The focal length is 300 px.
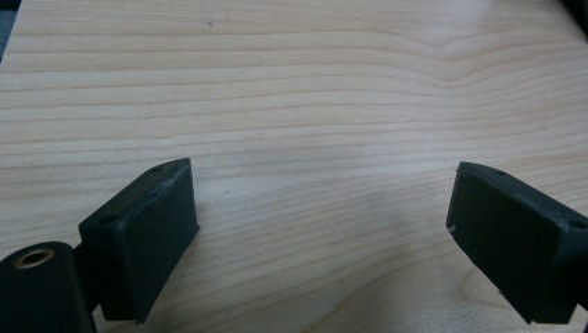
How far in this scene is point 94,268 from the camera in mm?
61

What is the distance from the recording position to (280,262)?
10.2 cm

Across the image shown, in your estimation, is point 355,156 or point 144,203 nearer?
point 144,203

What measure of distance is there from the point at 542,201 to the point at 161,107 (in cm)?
13.0

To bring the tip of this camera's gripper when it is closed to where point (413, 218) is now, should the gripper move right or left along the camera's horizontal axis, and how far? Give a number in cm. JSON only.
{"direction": "right", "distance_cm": 3.7}

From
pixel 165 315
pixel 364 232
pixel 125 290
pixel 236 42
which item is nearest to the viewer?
pixel 125 290

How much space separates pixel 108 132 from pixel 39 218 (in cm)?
3.7

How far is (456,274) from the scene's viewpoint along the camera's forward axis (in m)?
0.108

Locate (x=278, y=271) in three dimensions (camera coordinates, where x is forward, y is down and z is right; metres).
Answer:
(0.100, 0.035, -0.005)

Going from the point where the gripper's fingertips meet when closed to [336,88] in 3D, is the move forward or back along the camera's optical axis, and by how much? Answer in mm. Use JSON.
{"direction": "forward", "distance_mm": 30}

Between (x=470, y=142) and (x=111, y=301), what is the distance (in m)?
0.148

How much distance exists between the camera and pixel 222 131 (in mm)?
123

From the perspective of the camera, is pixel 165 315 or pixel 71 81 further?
pixel 71 81

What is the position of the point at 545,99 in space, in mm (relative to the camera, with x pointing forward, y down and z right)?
(160, -36, 135)

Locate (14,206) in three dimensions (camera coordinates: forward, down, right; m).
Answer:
(0.099, 0.013, -0.092)

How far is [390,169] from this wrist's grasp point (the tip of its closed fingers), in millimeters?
33

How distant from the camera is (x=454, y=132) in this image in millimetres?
140

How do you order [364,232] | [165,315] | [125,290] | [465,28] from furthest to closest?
[465,28] → [364,232] → [165,315] → [125,290]

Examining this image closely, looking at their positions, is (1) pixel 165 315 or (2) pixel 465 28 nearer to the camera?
(1) pixel 165 315

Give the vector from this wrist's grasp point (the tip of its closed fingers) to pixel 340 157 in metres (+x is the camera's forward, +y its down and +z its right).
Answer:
(0.011, -0.011, 0.010)

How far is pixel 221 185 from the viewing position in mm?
112

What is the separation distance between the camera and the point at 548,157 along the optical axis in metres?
0.141

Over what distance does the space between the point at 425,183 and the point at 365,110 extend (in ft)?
0.138

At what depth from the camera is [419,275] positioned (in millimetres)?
106

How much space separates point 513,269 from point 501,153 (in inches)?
3.31

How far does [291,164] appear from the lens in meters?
0.120

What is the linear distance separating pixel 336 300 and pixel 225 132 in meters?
0.076
